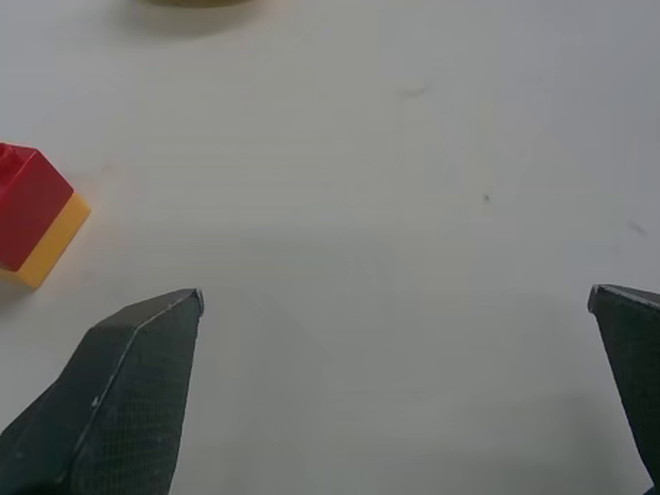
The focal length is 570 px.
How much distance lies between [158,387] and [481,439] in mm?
61

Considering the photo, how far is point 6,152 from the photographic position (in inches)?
5.89

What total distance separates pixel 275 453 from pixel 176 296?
3.8cm

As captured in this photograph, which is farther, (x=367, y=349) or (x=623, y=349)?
(x=367, y=349)

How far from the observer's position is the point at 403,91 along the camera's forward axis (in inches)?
7.05

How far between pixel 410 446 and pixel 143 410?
2.23 inches

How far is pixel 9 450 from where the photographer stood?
0.190 feet

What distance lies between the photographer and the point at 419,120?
0.558 feet

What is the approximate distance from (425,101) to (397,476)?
11.2cm

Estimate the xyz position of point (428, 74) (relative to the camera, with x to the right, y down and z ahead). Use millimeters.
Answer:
(31, -55, 182)

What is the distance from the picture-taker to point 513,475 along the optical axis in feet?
0.327

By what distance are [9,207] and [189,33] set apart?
0.107 m

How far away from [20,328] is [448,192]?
0.120 metres

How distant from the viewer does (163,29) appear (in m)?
0.225

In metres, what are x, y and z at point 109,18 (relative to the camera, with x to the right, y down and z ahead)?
(-0.092, -0.096, 0.240)

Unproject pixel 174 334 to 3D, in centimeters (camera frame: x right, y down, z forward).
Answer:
(-2.4, 1.3, 8.7)

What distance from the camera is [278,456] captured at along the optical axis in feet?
0.357

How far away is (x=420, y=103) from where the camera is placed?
0.174 meters

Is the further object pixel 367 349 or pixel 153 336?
pixel 367 349

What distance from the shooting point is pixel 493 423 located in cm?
10.6
